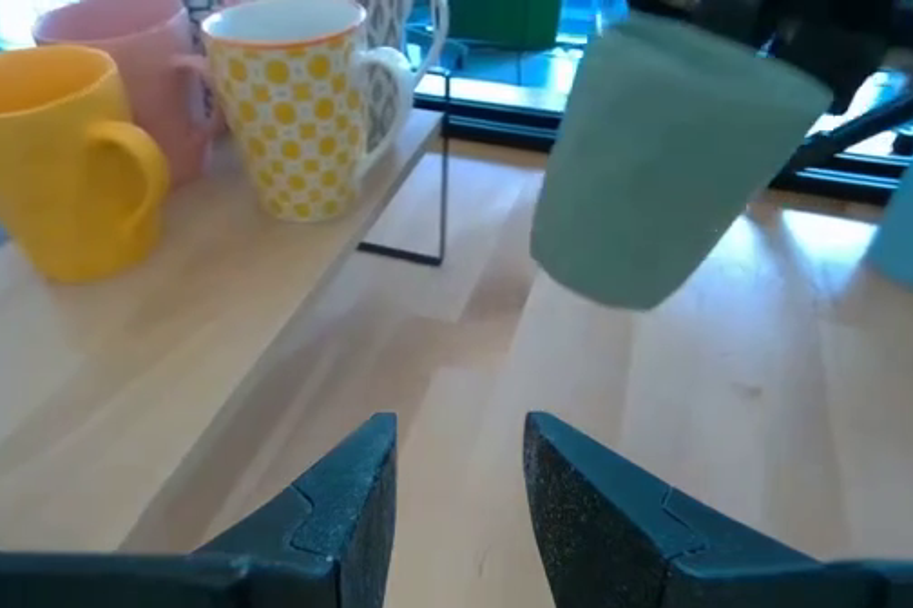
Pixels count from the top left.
### Holding the gripper still, which way must the pink mug be shifted, left or right as the camera sees it, to end up at the gripper?
Right

### Which way, left or right, should a helper shove the pink mug, as seen by the camera, so the gap between it and the gripper shrinks?
Right

